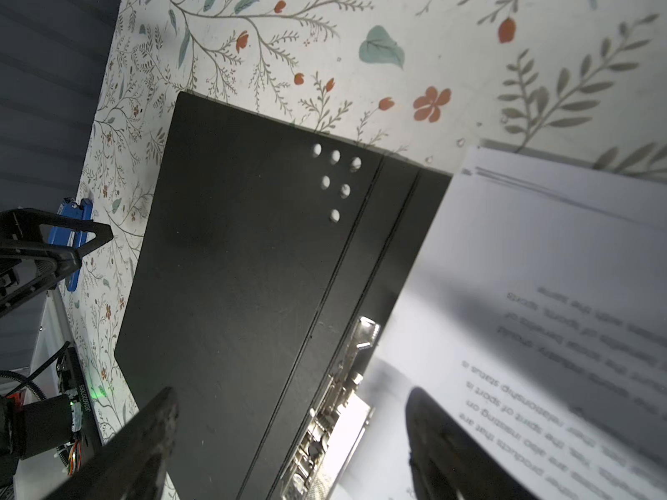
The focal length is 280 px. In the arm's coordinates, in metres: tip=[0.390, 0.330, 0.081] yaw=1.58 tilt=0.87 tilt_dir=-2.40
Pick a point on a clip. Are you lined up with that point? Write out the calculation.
Clip: pixel (339, 390)
Spot straight below the gripper: (368, 361)
Gap right in the image: about -0.019 m
Gap up in the image: about -0.018 m
Image right, in the arm's axes = (cos(yaw), sin(yaw)) = (cos(1.58), sin(1.58)) = (-0.009, 1.000)
Image up, in the arm's axes = (-sin(yaw), cos(yaw)) = (-1.000, -0.009)
Move = gap right * image right + gap up * image up = -0.019 * (-0.009, 1.000) + (-0.018) * (-1.000, -0.009) = (0.018, -0.019) m
Goal = tip + move = (0.390, 0.330) + (0.018, -0.019) = (0.408, 0.311) m
Distance to move = sqrt(0.018^2 + (-0.019)^2) = 0.026 m
Lined up (within 0.02 m)? 0.026 >= 0.02, so no
